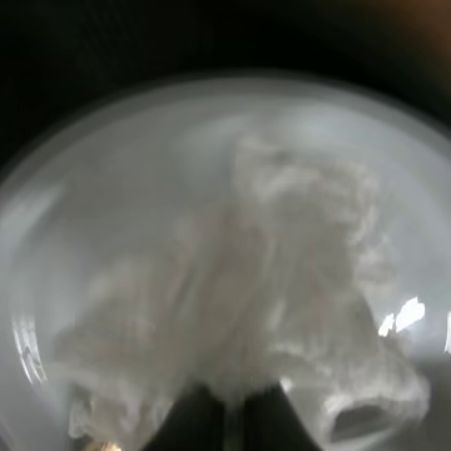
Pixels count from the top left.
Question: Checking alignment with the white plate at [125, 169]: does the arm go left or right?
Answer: left

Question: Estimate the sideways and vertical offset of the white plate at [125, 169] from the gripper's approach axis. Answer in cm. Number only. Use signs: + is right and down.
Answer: -3, -4

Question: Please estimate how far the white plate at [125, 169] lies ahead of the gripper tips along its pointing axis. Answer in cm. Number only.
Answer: 5

